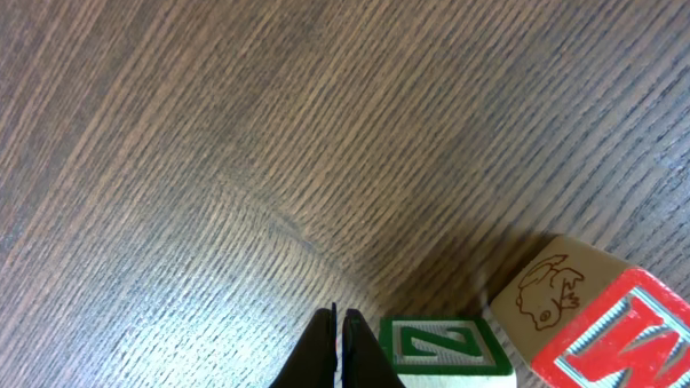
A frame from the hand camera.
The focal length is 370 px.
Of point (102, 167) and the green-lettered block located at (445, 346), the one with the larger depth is point (102, 167).
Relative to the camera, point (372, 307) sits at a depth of 111 mm.
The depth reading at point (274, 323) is 115 mm.
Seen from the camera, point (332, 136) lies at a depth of 107 mm.
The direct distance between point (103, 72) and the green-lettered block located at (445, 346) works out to 127 mm.
